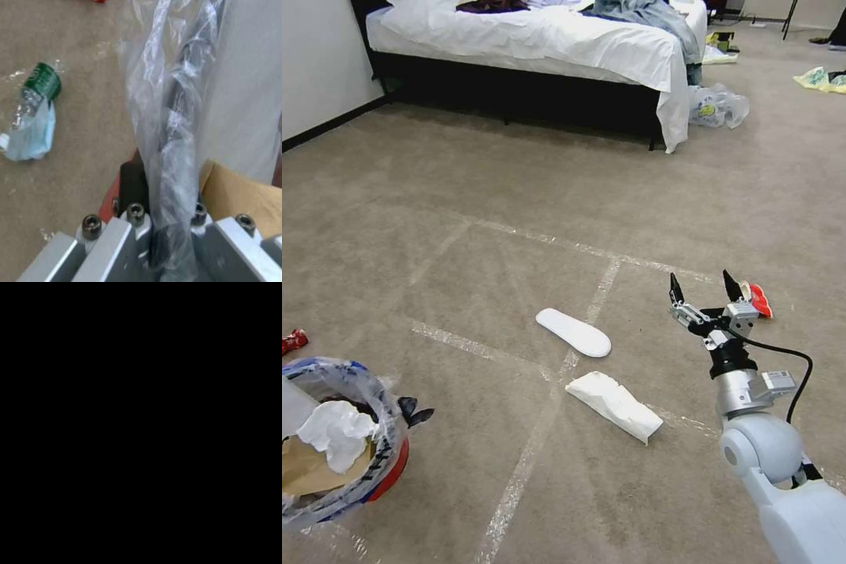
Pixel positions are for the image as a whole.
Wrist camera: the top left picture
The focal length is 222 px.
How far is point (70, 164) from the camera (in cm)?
44.7
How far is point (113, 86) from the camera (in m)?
0.550
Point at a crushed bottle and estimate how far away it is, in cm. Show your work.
Location: (34, 111)
Opposite edges: (16, 105), (54, 124)
Apparent span = √((54 - 16)² + (124 - 105)²) = 42 px
Physical span ≈ 7.6 cm
Depth = focal length · physical span / apparent span = 222 · 7.6 / 42 = 40.2 cm
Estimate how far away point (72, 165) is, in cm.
44.7
